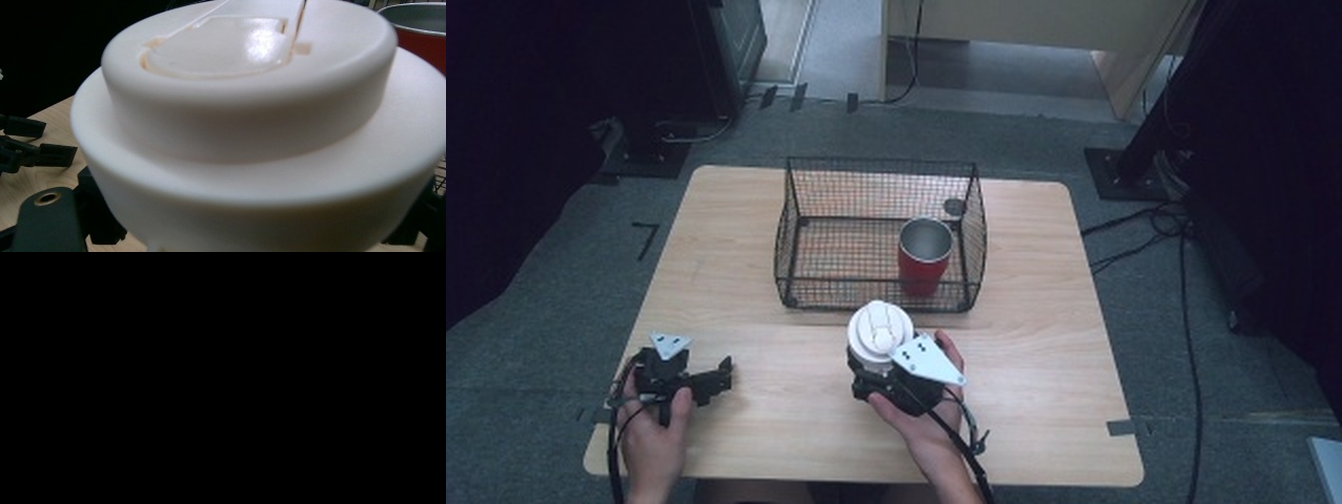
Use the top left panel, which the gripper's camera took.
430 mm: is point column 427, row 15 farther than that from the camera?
Nope

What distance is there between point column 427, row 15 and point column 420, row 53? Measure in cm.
Estimated: 8.2 cm.

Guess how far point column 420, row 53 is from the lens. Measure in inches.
I'd say 5.5 in.

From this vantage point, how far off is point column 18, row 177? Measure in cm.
About 25.6 cm.

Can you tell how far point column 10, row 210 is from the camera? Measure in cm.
About 22.5 cm from the camera.

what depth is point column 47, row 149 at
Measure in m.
Approximately 0.236 m.

